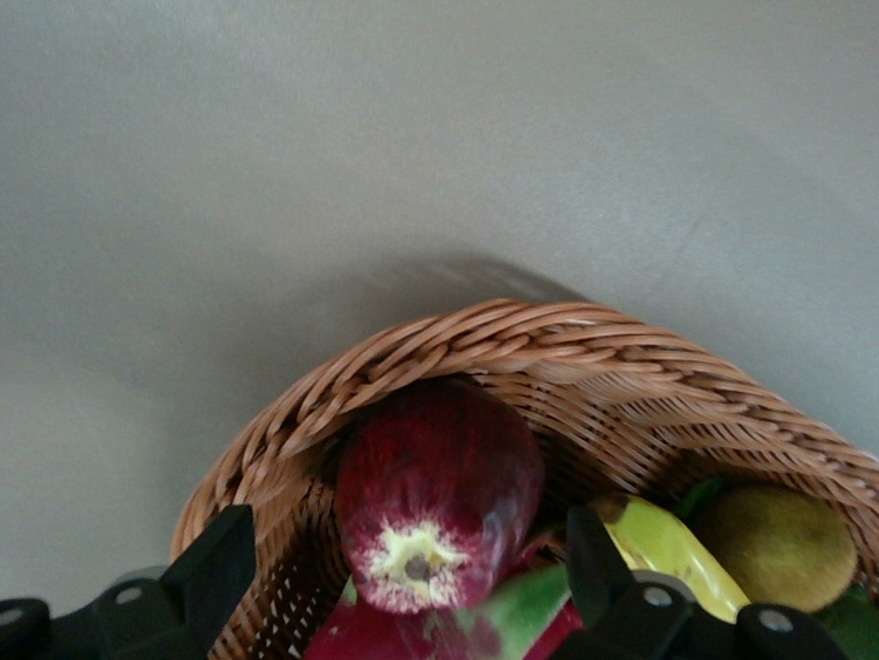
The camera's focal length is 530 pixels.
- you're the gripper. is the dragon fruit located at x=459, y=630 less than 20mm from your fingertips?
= no
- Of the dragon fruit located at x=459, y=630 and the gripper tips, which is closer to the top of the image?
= the gripper tips
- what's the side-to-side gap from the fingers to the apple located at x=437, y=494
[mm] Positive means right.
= 9
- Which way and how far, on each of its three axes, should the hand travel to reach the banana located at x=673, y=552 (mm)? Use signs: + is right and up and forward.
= (92, -17, 24)
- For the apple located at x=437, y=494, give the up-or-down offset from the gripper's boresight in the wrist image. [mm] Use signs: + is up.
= 18
